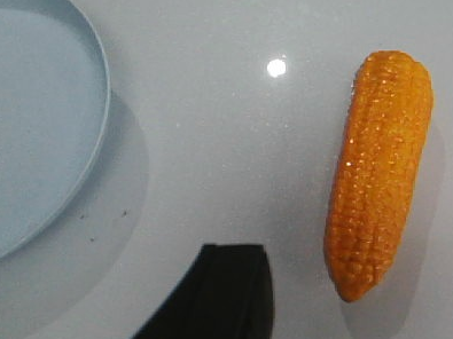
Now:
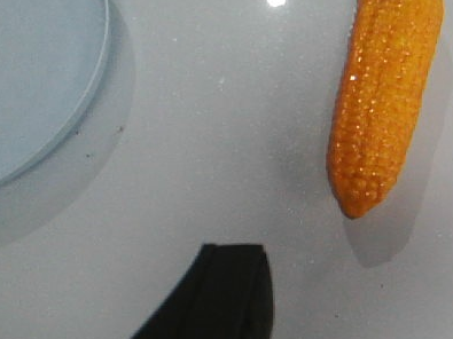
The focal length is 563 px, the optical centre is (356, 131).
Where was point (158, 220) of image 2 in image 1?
[158, 304]
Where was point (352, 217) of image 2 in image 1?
[349, 300]
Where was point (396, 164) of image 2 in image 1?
[391, 247]
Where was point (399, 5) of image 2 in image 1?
[392, 95]
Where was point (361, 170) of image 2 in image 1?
[357, 253]
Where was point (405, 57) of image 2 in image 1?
[398, 144]
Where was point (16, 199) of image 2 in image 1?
[20, 284]
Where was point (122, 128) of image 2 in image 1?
[126, 212]
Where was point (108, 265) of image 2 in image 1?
out of view
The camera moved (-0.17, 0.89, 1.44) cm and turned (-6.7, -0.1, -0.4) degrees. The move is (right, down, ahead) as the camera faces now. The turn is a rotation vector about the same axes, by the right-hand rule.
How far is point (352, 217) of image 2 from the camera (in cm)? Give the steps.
In image 1: (349, 300)
Lens distortion: small
With the camera's turn undone = (349, 300) rotated by (6.7, 0.1, 0.4) degrees = (349, 230)
Shift in y = 230 - 217 = 13 px
Pixels from centre = 230 - 131 = 99 px
Depth = (focal length * move down - pixels from centre * move ahead) / shift = (563 * 0.89 - 99 * 1.44) / 13 = (501.07 - 142.56) / 13 = 358.51 / 13 = 27.6 cm
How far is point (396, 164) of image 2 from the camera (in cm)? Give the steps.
In image 1: (391, 247)
Lens distortion: small
With the camera's turn undone = (391, 247) rotated by (6.7, 0.1, 0.4) degrees = (391, 180)
Shift in y = 180 - 164 = 16 px
Pixels from centre = 180 - 131 = 49 px
Depth = (focal length * move down - pixels from centre * move ahead) / shift = (563 * 0.89 - 49 * 1.44) / 16 = (501.07 - 70.56) / 16 = 430.51 / 16 = 26.9 cm
